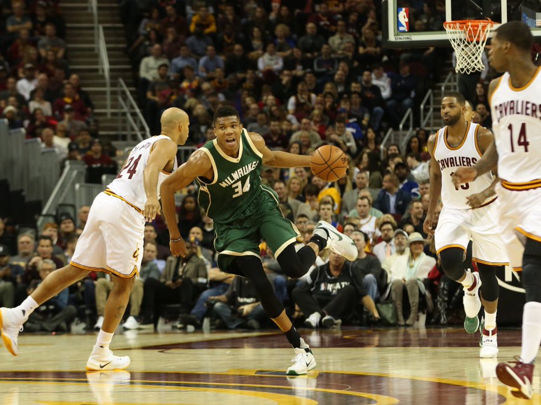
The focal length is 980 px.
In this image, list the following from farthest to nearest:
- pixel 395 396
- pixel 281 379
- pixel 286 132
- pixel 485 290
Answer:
pixel 286 132 → pixel 485 290 → pixel 281 379 → pixel 395 396

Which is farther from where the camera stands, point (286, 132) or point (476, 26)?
point (286, 132)

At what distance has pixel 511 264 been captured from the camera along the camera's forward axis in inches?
274

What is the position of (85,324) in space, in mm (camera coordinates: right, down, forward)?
(-2795, 1846, 14859)

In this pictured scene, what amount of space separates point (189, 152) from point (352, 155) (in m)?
3.23

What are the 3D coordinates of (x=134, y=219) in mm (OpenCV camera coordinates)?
(-1119, 143, 8066)

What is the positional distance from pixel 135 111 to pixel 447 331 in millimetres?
11415

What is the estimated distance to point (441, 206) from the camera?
9.95m

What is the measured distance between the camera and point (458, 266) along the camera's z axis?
8302mm

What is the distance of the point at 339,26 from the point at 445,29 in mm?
8719

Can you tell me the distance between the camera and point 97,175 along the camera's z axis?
56.9ft

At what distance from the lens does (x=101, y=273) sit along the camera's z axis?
14.8 m

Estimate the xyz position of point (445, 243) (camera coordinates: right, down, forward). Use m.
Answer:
(1.51, 0.35, 8.38)

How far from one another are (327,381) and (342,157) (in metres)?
1.92

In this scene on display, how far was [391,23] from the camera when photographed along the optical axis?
1252 cm

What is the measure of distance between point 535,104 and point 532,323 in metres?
1.35

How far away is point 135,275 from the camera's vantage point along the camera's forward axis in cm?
816

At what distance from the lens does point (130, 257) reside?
7.98 metres

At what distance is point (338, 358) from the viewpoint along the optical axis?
8455 millimetres

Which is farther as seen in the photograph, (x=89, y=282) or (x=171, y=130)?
(x=89, y=282)

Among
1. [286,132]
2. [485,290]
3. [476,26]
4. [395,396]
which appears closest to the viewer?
[395,396]

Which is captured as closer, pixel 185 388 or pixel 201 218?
pixel 185 388

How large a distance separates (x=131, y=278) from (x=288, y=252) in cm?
141
